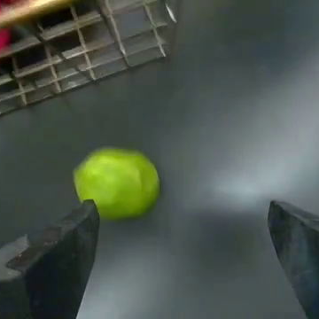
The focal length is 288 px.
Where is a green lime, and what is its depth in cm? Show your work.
Pixel: (117, 182)
Edges: (74, 183), (159, 183)
Size in pixels = 159 - 74 = 85 px
Actual size ≈ 5.5 cm
Distance = focal length × actual size / size in pixels = 288 × 5.5 / 85 = 18.6 cm
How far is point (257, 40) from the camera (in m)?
0.218
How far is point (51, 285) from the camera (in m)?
0.069
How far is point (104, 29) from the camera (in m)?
0.227
